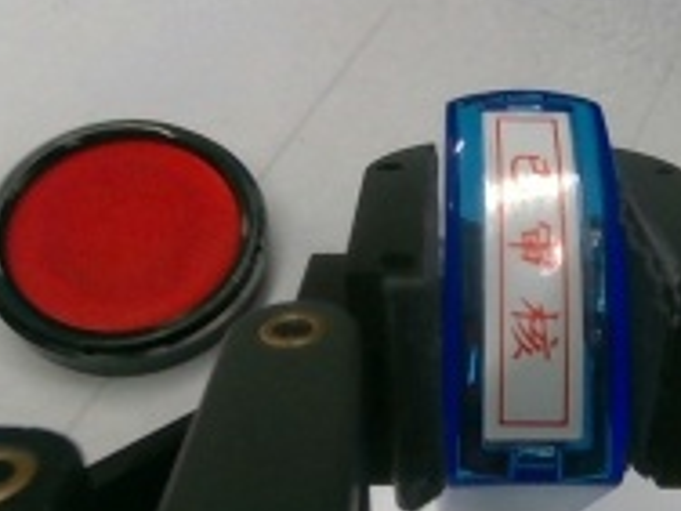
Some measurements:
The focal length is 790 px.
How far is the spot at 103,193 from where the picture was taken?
~21.2 centimetres
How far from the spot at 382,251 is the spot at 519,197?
~1.7 centimetres
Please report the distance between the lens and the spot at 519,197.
~8.7 centimetres
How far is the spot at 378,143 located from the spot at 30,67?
~10.4 centimetres
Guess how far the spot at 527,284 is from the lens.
~8.4 centimetres
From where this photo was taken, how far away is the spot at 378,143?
~23.7 centimetres
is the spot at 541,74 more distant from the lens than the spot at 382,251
yes
